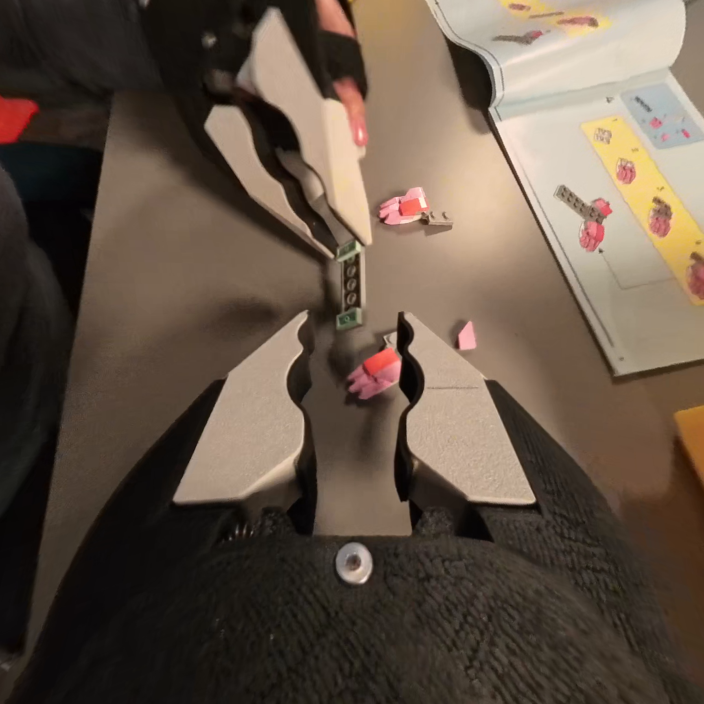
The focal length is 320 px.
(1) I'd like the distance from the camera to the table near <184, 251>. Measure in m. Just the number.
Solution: 0.210
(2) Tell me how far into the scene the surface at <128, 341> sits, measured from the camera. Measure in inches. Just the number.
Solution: 7.6
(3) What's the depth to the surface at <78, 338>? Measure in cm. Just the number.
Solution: 19.7
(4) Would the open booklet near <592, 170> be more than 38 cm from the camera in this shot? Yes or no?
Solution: no
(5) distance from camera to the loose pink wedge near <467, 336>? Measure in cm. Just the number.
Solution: 16.7
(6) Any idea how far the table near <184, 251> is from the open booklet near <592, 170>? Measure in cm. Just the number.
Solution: 26.9
